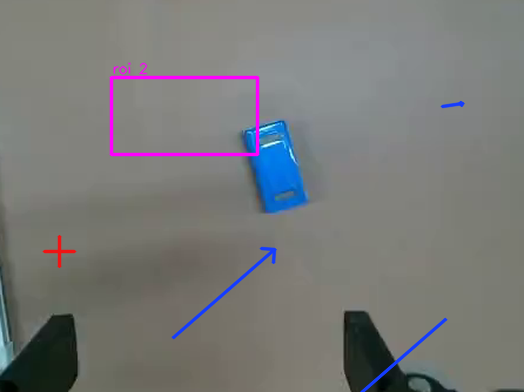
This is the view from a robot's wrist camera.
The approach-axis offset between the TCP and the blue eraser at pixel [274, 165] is 41 centimetres.
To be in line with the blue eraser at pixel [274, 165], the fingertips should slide 5 centimetres right.
